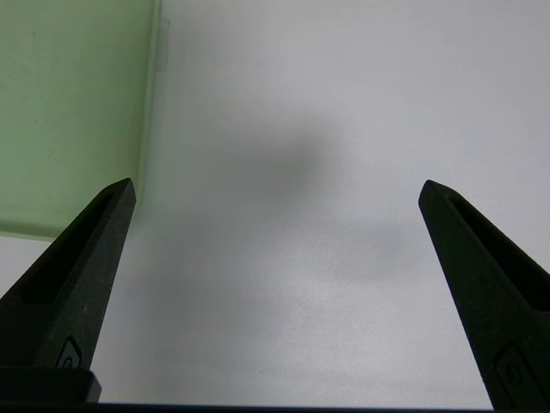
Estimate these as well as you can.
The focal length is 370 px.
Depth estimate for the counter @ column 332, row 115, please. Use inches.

9.1in

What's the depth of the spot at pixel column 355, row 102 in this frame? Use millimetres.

232mm

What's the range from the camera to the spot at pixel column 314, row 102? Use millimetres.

231mm

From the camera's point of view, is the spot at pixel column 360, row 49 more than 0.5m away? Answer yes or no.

No

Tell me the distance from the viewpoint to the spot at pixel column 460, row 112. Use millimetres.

235mm

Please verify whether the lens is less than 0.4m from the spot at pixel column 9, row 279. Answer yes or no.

Yes

